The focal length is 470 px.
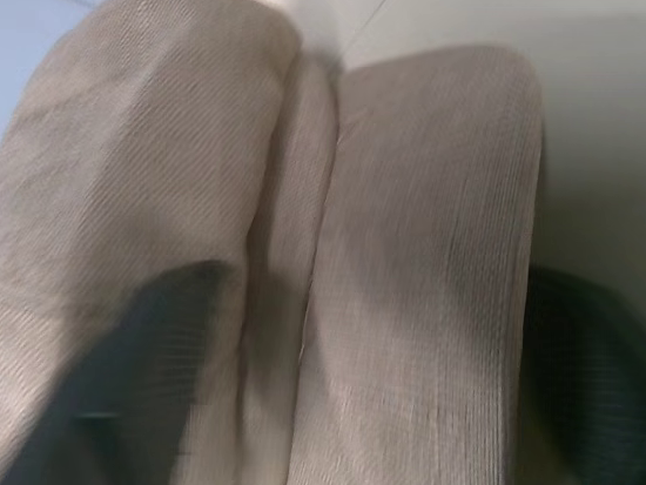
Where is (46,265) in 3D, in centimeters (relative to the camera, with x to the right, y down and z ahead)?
(-5.5, 0.5, 9.0)

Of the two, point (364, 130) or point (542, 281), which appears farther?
point (364, 130)

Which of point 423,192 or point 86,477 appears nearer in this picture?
point 86,477

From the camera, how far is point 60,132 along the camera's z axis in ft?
0.354

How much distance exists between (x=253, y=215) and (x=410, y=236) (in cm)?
4.2

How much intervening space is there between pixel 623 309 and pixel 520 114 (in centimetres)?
4.0

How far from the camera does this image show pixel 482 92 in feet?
0.314

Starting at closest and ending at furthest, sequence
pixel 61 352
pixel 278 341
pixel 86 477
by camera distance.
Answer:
pixel 86 477, pixel 61 352, pixel 278 341

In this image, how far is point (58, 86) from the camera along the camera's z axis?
4.69 inches

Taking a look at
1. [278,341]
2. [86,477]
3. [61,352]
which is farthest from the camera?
[278,341]

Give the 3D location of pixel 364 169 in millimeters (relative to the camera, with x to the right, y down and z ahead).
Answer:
(10, -18, 112)

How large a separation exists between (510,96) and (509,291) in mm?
40

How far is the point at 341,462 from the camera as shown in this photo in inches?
3.84

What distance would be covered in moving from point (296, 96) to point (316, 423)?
0.286ft

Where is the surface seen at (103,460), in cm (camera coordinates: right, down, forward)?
(-3.0, 3.0, 6.2)

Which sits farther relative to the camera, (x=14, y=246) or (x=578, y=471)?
(x=14, y=246)

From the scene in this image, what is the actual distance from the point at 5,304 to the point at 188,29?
0.076 m

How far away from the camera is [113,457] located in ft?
0.206

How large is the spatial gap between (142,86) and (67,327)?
5.4cm

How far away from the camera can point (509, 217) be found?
0.081 meters

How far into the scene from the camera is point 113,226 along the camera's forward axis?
0.092 m

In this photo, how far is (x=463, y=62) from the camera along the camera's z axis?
0.342 ft

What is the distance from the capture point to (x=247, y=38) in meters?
0.123
